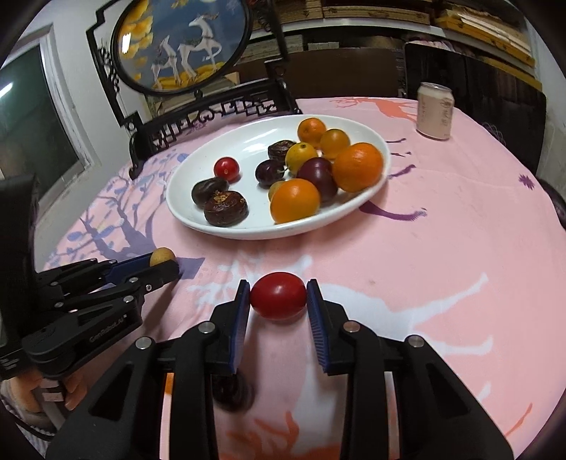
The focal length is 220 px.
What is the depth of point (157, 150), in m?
0.439
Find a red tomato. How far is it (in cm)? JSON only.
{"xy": [278, 295], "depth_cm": 11.7}
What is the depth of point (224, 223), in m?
0.191
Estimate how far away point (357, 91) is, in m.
0.860
